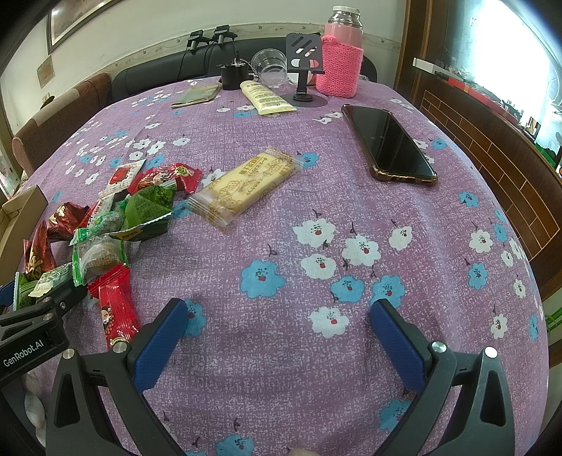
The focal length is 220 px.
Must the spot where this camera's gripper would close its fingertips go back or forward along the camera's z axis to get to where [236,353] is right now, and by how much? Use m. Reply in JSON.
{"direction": "back", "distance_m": 0.032}

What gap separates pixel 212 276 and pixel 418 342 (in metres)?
0.112

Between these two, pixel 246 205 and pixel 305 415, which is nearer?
pixel 305 415

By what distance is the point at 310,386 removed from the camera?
8.6cm

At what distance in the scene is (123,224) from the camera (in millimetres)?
134

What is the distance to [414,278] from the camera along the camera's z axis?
4.60 inches

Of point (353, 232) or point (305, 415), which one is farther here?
point (353, 232)

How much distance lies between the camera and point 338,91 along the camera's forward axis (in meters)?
0.304

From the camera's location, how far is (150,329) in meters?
0.073

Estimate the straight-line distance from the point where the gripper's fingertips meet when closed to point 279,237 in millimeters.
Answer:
38

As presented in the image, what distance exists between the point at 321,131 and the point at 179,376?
10.10 inches

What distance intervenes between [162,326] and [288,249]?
8.5 cm

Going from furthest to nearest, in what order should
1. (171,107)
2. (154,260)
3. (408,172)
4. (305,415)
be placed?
(171,107) → (408,172) → (154,260) → (305,415)

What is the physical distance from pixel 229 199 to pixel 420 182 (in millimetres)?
173

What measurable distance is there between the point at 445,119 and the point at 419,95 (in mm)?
327

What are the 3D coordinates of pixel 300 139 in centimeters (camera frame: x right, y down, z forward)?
(2.1, -10.4, 21.2)

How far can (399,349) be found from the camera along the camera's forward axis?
7.1cm

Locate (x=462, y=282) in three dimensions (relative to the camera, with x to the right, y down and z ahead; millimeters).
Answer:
(129, 32, 110)

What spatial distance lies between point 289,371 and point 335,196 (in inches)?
4.94

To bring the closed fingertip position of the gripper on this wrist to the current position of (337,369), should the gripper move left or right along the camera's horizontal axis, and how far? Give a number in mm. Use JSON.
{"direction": "right", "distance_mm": 28}

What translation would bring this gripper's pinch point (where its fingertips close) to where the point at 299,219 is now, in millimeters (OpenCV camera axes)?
(12, -49, 18)

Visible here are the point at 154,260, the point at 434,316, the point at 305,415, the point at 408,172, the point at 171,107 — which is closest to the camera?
the point at 305,415

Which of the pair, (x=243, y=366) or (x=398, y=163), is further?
(x=398, y=163)

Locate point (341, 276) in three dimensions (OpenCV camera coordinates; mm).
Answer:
(36, 23, 122)

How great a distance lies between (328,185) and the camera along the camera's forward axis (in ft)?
0.551

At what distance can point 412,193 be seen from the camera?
0.533 ft

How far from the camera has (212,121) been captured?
251 mm
